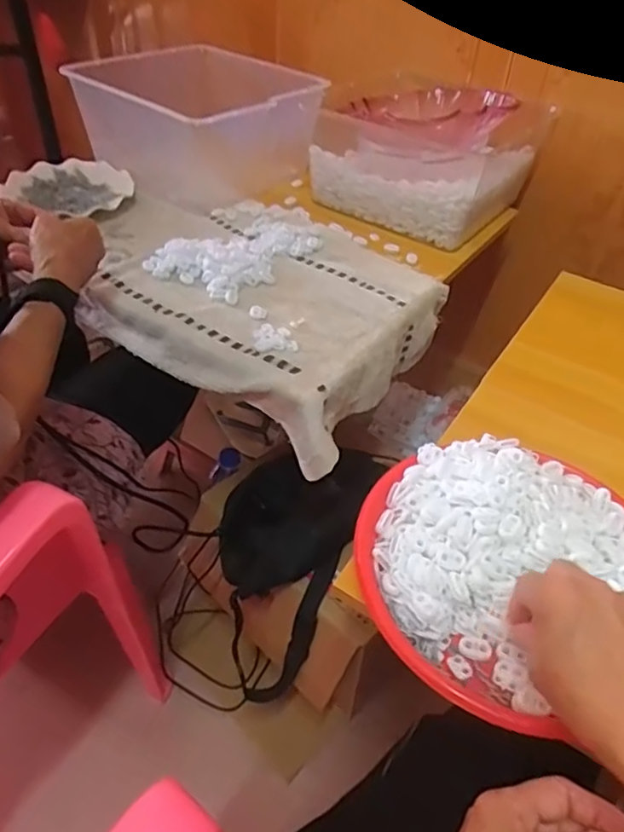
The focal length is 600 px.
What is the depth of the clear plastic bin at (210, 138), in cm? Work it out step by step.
Edges: (59, 68), (312, 139)
Physical size: about 40.6 cm
Size in pixels = sqrt((312 - 59)^2 + (139 - 68)^2) = 263 px
Distance = focal length * physical size / size in pixels = 600 * 40.6 / 263 = 92.6 cm
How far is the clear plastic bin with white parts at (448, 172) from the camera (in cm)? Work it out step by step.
Edges: (318, 116), (525, 184)
Physical size: about 32.9 cm
Size in pixels = sqrt((525 - 318)^2 + (184 - 116)^2) = 218 px
Distance = focal length * physical size / size in pixels = 600 * 32.9 / 218 = 90.6 cm
